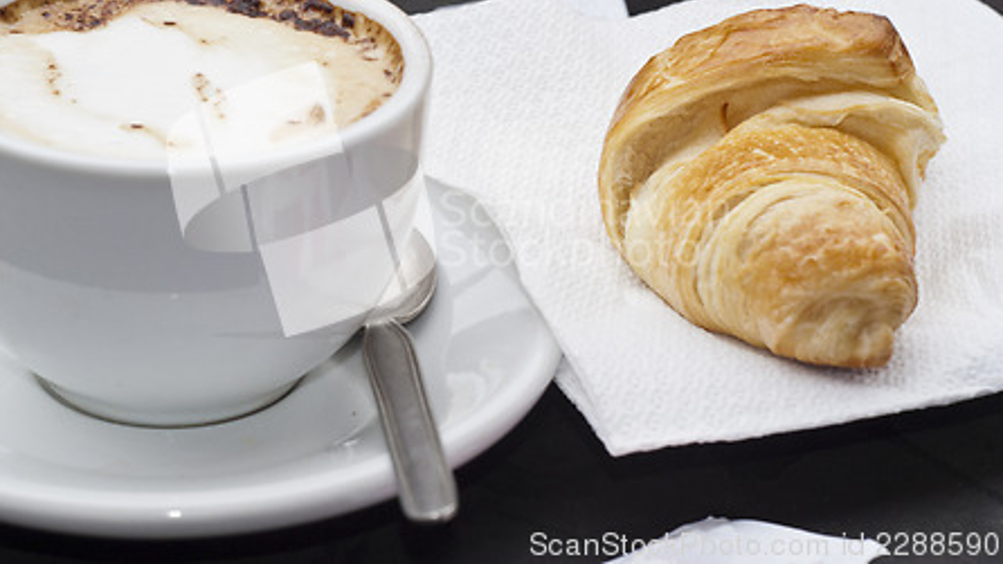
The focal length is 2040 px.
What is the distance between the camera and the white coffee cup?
Approx. 36.9cm
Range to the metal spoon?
Approx. 39.9cm
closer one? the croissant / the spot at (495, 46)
The croissant
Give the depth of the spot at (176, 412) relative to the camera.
Approx. 40.4cm
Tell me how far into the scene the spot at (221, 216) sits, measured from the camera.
Approx. 37.1cm
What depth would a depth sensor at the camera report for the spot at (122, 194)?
Approx. 36.5cm
